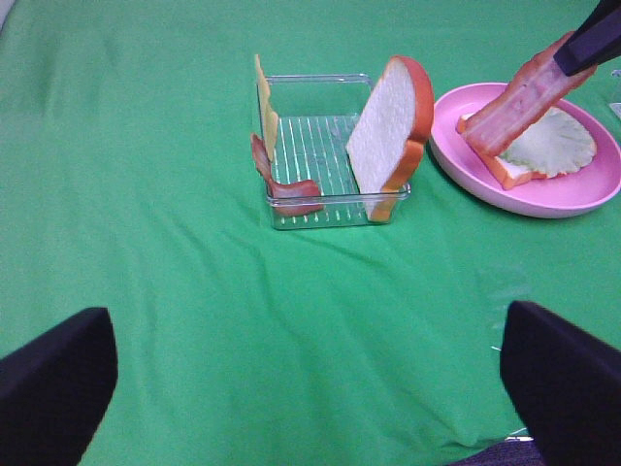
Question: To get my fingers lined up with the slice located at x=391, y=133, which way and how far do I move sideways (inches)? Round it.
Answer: Around 3 inches right.

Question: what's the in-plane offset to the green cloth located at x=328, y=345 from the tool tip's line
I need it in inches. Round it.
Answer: Shift it 1 inch right and 7 inches down.

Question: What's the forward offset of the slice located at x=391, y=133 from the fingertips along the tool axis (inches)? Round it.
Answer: The slice located at x=391, y=133: 13 inches.

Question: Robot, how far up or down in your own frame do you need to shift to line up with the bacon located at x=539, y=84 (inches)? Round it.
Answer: Move 1 inch up.

